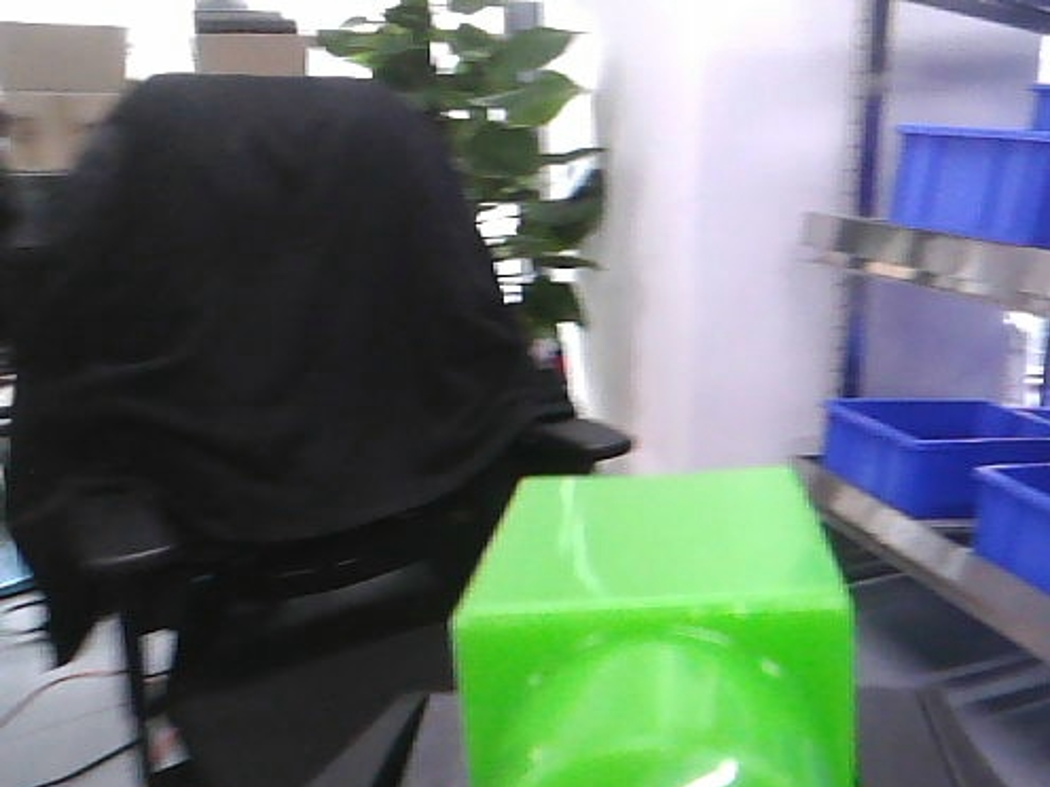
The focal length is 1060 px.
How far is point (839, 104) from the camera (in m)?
2.258
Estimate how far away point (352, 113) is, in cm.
140.8
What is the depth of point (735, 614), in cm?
8.7
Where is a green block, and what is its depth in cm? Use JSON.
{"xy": [646, 604], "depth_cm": 8.7}
